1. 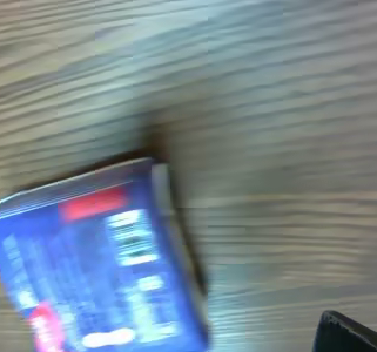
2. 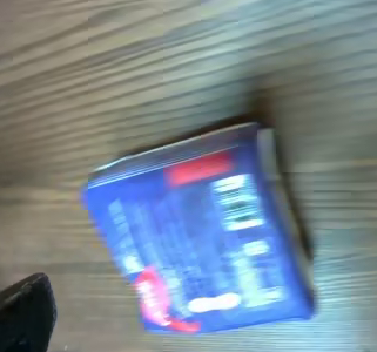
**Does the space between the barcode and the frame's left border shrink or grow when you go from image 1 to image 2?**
Grow.

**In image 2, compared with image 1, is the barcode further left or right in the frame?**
Right.

